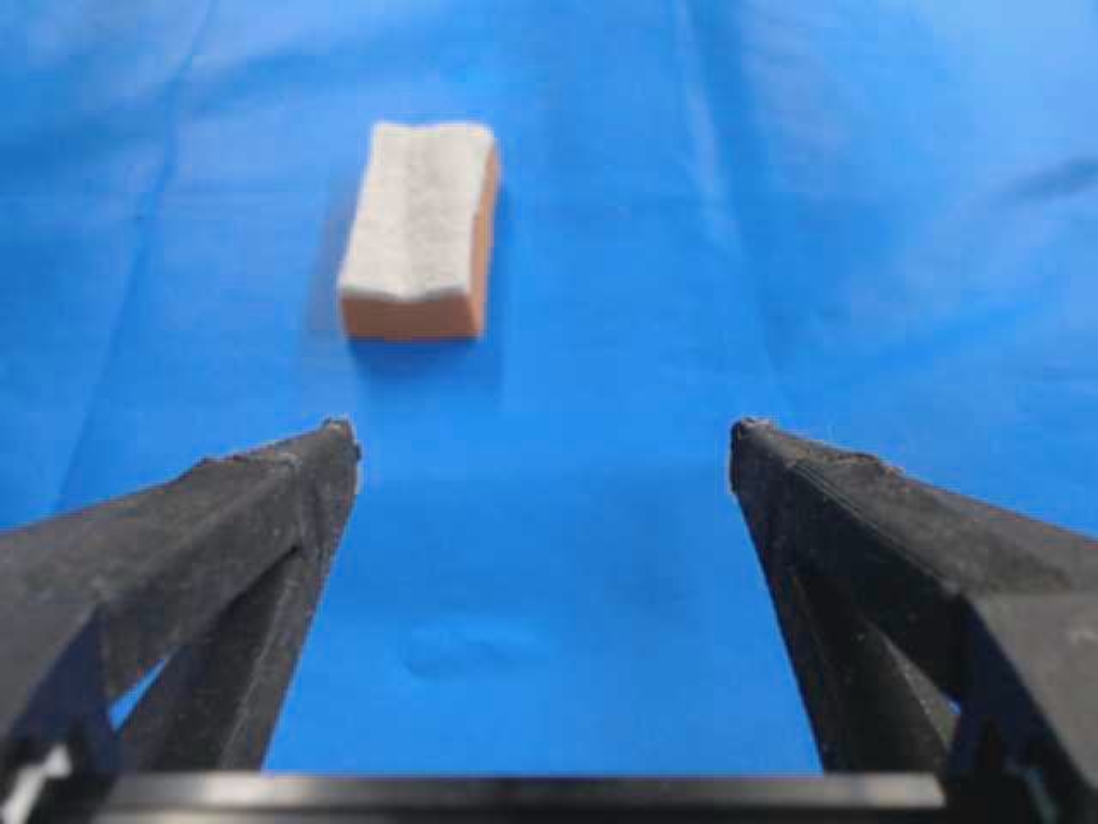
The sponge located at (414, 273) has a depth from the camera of 45 cm.
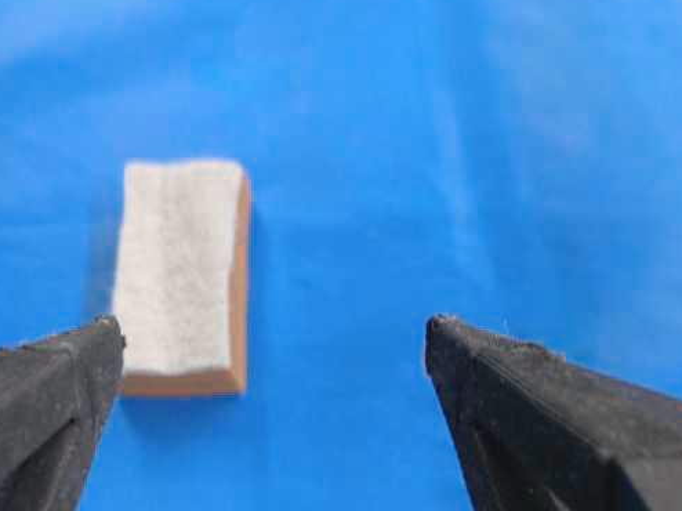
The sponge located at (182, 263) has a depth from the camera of 39 cm.
